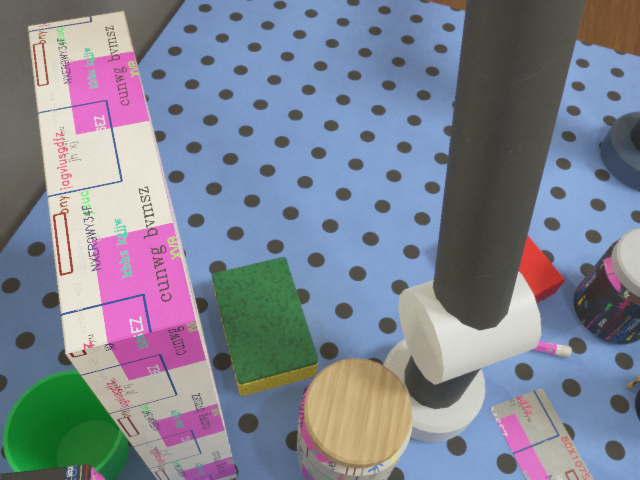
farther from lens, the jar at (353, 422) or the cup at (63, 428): The cup
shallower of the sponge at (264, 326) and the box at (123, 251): The box
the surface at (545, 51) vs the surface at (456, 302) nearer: The surface at (545, 51)
